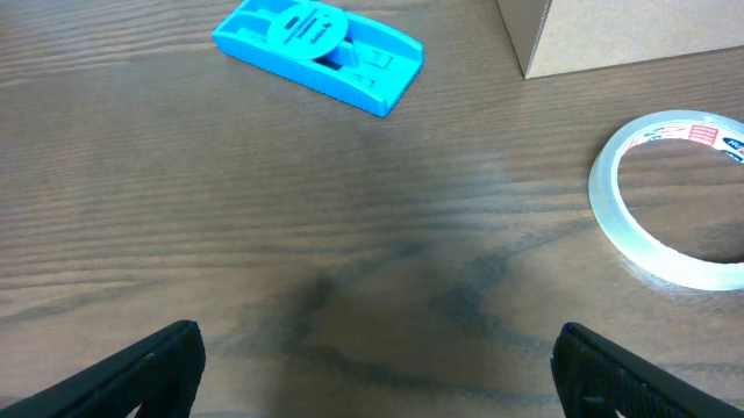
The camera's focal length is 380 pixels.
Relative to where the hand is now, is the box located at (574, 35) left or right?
right
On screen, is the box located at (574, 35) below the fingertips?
no
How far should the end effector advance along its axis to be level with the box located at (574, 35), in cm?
around 16.3 centimetres
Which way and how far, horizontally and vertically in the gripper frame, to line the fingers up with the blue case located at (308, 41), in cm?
4.1 centimetres left and 6.3 centimetres up
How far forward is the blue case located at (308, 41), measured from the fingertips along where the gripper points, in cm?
around 18.7 centimetres
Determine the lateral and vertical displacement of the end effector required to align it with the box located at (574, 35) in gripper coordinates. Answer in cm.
11.3 centimetres right and 6.7 centimetres up
